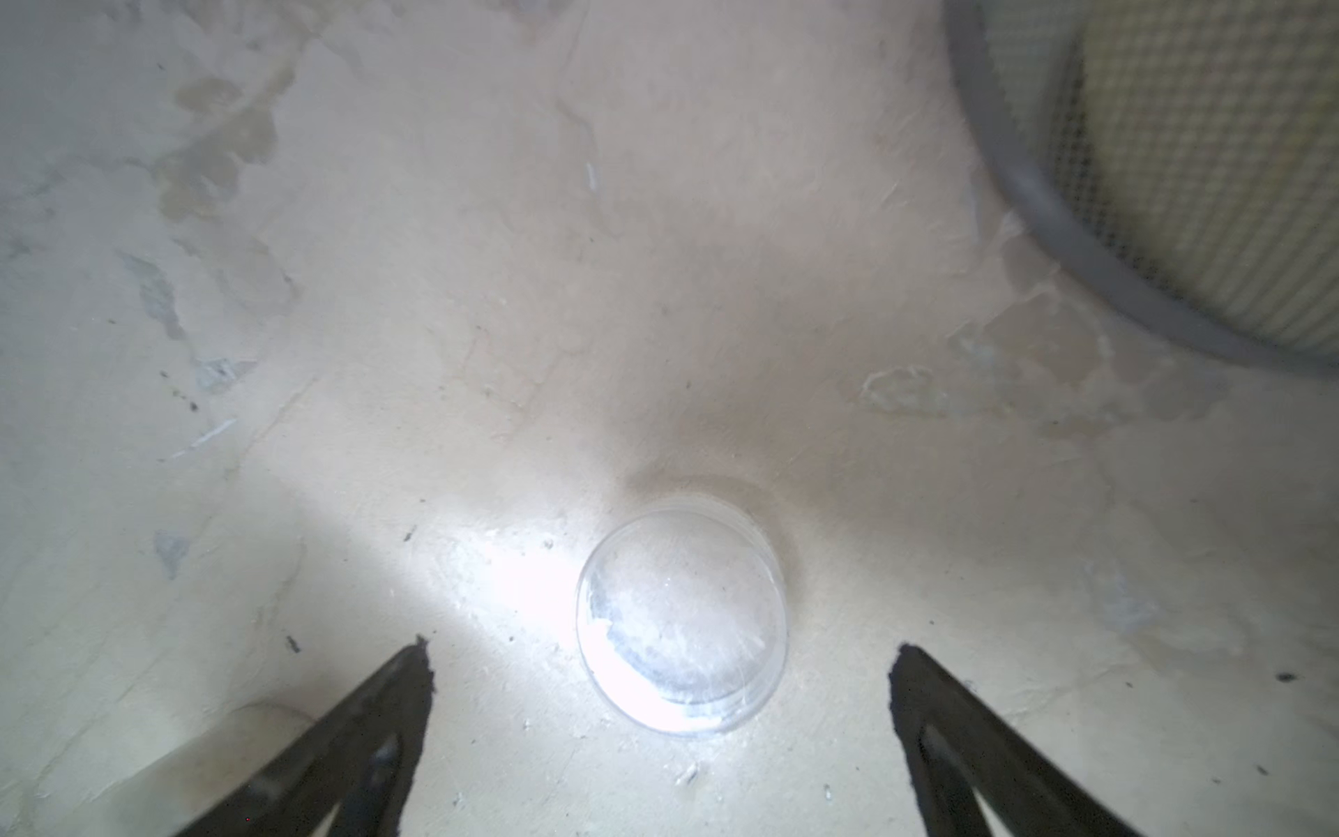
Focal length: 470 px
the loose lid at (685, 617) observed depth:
6 inches
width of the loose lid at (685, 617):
3 inches
